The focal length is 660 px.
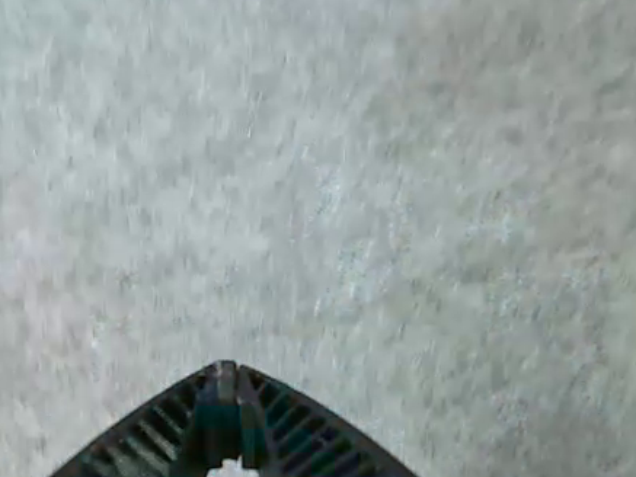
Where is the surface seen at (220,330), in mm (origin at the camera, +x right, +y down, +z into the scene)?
(-38, 36, 258)

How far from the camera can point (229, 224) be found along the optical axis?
0.839ft

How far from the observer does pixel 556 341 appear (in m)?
0.263

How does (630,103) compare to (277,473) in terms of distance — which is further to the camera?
(630,103)

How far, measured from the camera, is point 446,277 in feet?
0.854

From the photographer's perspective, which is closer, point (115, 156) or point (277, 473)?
point (277, 473)

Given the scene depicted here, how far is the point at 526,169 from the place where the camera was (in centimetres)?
26.0

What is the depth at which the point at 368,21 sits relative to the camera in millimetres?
255

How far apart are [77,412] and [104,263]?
0.061 metres

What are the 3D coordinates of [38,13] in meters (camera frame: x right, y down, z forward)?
(-0.107, -0.086, 0.250)

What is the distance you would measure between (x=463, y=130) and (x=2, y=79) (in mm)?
178

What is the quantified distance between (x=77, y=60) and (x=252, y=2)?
7.0cm

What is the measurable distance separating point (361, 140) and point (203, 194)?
0.211ft

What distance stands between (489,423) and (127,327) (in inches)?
5.81

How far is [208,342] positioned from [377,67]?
12.4 cm

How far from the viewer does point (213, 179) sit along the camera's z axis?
0.255 meters

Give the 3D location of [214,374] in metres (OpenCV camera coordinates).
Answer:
(-0.019, 0.026, 0.123)

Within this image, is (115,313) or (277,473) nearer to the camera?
(277,473)

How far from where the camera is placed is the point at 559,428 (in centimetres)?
26.6

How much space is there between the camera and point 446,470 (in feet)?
0.869

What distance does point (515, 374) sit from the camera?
0.865 ft
